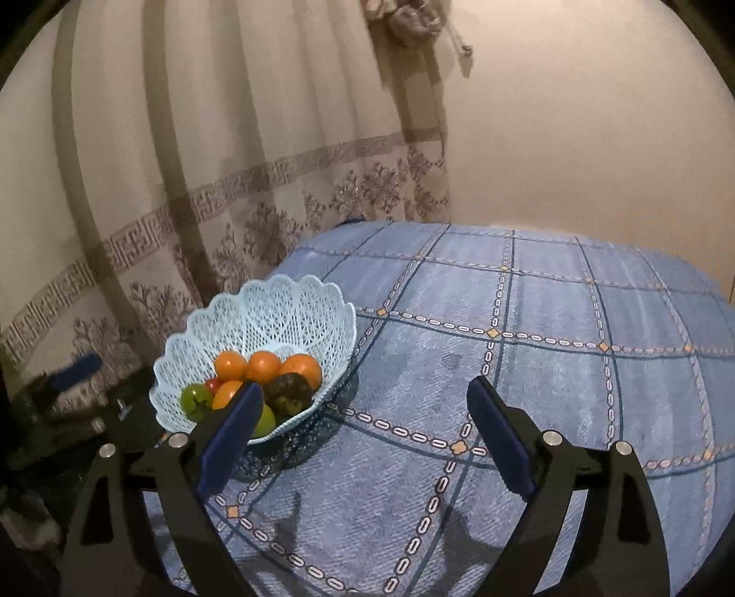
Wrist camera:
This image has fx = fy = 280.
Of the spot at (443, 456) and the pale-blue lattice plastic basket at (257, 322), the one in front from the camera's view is the spot at (443, 456).
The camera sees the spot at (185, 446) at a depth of 6.3 cm.
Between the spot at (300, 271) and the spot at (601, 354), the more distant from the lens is the spot at (300, 271).
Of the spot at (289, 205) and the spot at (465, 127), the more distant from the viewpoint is the spot at (465, 127).
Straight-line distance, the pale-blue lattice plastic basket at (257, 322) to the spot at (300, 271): 14.4 cm.
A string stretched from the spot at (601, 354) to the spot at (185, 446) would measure 32.0 cm.
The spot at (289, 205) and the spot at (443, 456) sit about 48.8 cm from each other.
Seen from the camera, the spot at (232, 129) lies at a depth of 39.4 cm.
